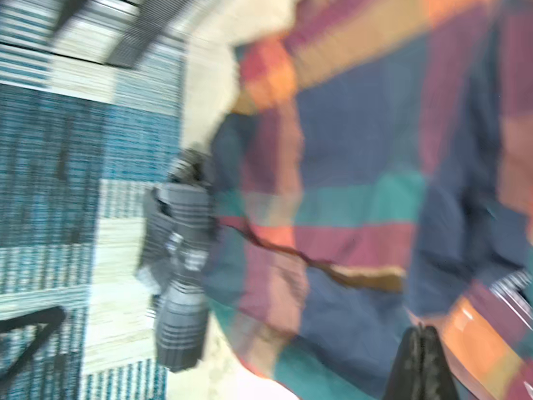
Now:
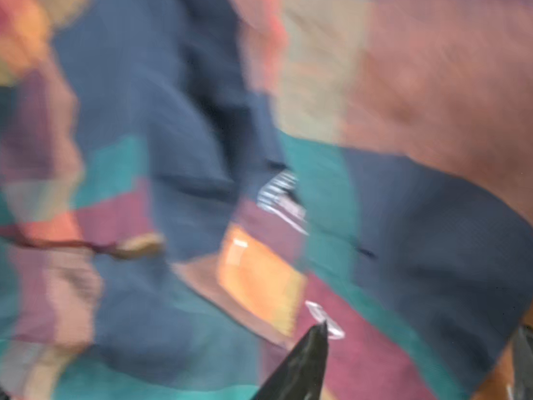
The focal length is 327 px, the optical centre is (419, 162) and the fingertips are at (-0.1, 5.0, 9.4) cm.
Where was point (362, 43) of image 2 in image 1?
out of view
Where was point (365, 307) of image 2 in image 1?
out of view
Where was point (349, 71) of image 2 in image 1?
out of view
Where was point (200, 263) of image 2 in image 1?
[431, 320]
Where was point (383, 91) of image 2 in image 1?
out of view
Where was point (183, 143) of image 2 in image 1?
[442, 232]
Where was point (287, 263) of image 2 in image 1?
[506, 343]
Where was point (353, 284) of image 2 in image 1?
out of view
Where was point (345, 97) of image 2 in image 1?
out of view
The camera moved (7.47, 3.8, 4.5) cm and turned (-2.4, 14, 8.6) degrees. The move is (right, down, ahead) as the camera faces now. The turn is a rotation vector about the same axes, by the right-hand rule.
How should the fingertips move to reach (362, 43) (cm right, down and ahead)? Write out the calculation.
Match in image 1: out of view, so can't triangulate
Depth: about 10.5 cm
Right of the camera: about -1.8 cm
Down from the camera: about -3.6 cm
From the fingertips = (right, down, depth) - fingertips = (-1.8, -3.6, 10.5) - (-0.1, 5.0, 9.4) = (-1.7, -8.6, 1.1) cm
Between the fingers? no
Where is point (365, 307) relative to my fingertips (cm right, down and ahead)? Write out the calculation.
Match in image 1: out of view, so can't triangulate
Depth: about 12.3 cm
Right of the camera: about -2.0 cm
Down from the camera: about 5.1 cm
From the fingertips = (right, down, depth) - fingertips = (-2.0, 5.1, 12.3) - (-0.1, 5.0, 9.4) = (-1.9, 0.1, 2.9) cm
Between the fingers? no
